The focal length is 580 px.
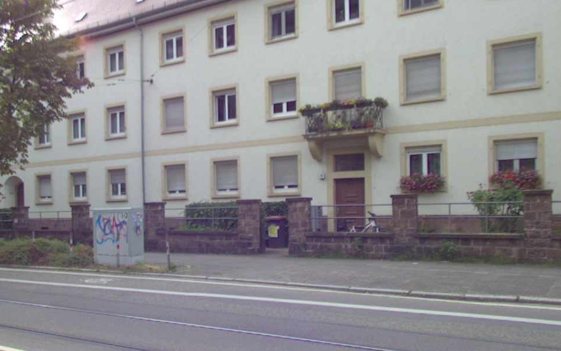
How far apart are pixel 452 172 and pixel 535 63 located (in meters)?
3.95

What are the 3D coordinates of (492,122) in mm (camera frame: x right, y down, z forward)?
(6568, -1586, 20438)

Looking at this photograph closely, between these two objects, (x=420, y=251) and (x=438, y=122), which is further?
(x=438, y=122)

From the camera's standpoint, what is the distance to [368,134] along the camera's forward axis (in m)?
22.1

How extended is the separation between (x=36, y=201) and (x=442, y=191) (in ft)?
68.8

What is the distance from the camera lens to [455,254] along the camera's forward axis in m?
14.8

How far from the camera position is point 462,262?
14367 mm

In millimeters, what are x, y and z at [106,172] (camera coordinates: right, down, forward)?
(-8606, -161, 28095)

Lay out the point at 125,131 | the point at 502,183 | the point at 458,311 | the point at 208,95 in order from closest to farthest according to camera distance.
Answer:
the point at 458,311, the point at 502,183, the point at 208,95, the point at 125,131

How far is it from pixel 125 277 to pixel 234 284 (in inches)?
112

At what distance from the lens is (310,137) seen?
22.2 metres

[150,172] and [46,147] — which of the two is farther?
[46,147]

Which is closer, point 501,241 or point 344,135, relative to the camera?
point 501,241

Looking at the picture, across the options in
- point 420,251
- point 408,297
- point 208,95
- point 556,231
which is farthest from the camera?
point 208,95

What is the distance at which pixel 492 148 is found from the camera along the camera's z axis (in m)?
20.4

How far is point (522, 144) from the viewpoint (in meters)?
20.2

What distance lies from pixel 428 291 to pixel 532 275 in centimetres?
259

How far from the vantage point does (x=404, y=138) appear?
71.0ft

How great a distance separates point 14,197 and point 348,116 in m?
20.6

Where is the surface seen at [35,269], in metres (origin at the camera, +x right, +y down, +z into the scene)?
(-6.63, 2.46, 14.92)

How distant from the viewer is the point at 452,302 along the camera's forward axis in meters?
9.44

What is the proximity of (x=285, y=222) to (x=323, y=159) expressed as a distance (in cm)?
383

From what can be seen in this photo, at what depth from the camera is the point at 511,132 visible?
2016 cm
